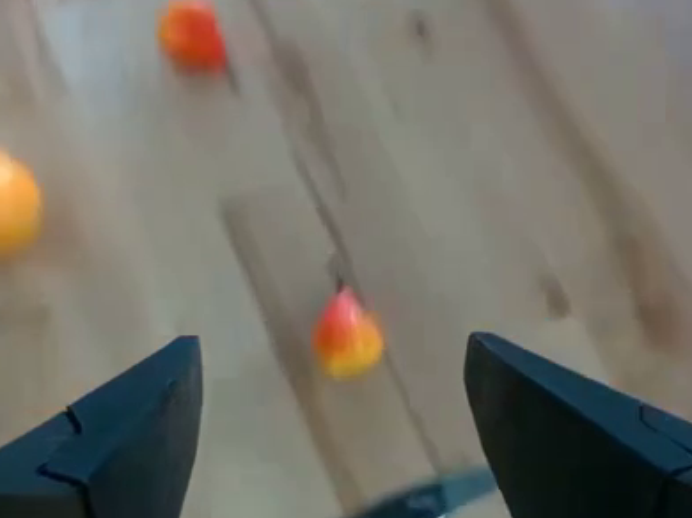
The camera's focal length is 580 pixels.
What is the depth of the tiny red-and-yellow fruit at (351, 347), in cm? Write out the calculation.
True span ≈ 3.2 cm
Endpoints: (322, 310), (369, 370)
Span in pixels = √((369 - 322)² + (370 - 310)²) = 76 px
Depth = focal length · true span / span in pixels = 580 · 3.2 / 76 = 24.4 cm
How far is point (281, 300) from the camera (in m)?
0.264
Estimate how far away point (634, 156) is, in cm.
27.4
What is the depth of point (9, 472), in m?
0.061
